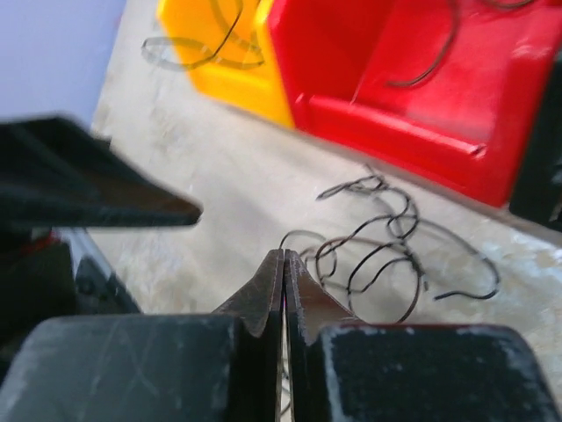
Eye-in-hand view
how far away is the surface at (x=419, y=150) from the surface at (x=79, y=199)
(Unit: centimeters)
roughly 13.7 centimeters

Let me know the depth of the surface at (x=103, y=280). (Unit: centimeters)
roughly 40.9 centimeters

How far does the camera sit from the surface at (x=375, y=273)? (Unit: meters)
roughly 0.200 meters

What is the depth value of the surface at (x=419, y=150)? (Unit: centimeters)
roughly 15.1 centimeters

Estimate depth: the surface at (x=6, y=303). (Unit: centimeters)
roughly 16.2 centimeters

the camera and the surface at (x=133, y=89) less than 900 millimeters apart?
yep

